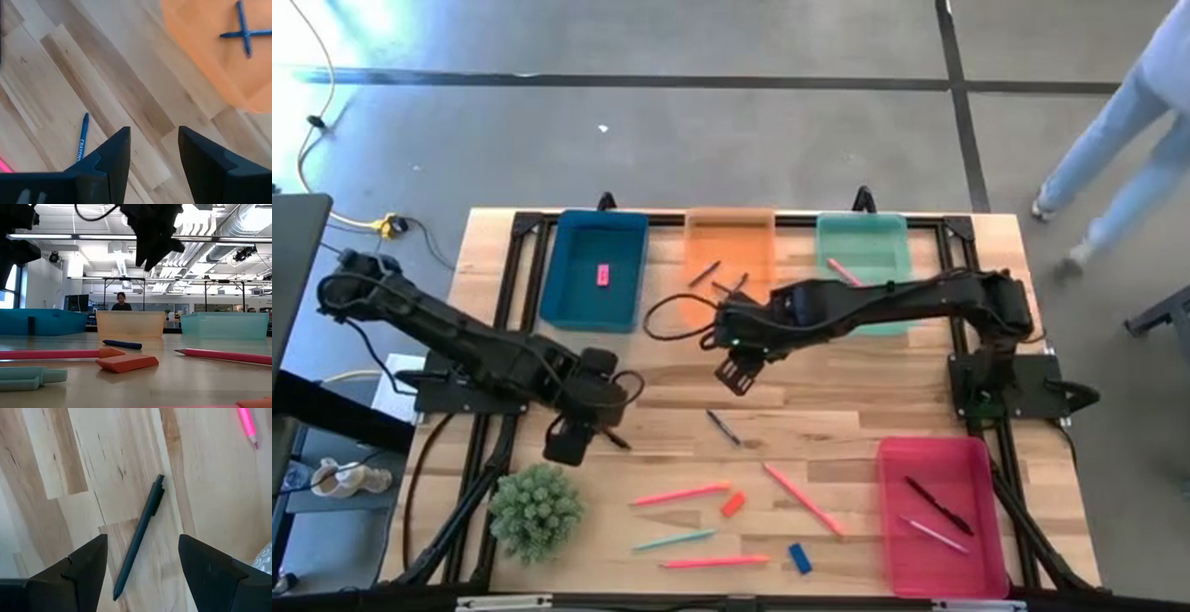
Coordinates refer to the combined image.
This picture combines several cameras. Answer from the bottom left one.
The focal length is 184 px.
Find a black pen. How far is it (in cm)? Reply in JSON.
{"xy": [139, 538], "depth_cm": 19.5}
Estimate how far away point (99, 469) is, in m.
0.189
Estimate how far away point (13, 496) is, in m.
0.192
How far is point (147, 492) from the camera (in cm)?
19.3
